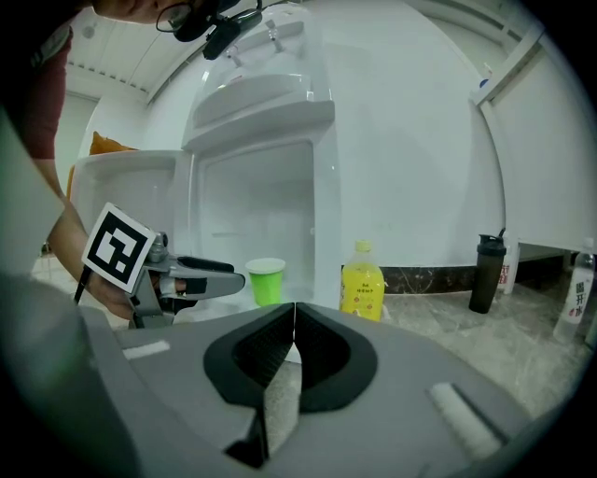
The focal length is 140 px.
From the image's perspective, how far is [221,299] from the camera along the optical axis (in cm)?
26.7

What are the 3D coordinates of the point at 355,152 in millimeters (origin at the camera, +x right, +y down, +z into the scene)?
(212, -284, 426)

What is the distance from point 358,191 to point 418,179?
21.9 centimetres

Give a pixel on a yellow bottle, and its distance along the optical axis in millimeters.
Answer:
[362,277], 229 millimeters

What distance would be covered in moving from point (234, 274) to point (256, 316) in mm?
103

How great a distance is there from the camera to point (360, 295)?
22.4cm

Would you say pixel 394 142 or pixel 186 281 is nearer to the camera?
pixel 186 281

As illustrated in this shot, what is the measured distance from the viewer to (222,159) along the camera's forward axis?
245 millimetres

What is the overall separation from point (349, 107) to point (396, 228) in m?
0.489

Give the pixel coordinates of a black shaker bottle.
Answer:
(485, 262)

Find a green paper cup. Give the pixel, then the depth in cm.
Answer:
(265,279), 23.2 cm

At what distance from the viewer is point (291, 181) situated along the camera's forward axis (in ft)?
1.213

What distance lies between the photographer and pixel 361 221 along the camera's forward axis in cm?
44.1

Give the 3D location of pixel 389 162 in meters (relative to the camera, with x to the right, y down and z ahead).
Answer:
(0.322, -0.243, 0.395)

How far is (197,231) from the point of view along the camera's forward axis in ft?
0.850

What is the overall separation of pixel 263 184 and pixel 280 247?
0.624ft

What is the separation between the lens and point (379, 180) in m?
0.411

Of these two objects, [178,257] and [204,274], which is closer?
[204,274]

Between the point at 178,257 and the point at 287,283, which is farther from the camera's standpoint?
the point at 287,283

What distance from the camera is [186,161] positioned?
23.4cm
